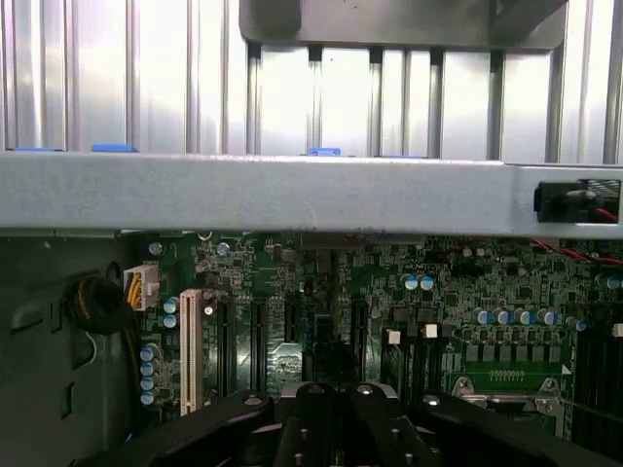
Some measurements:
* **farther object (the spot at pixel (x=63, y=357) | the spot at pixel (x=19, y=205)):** The spot at pixel (x=63, y=357)
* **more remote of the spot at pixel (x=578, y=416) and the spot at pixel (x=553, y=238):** The spot at pixel (x=578, y=416)
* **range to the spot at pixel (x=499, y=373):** 24.0 cm
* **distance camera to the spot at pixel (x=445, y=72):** 24.9 cm
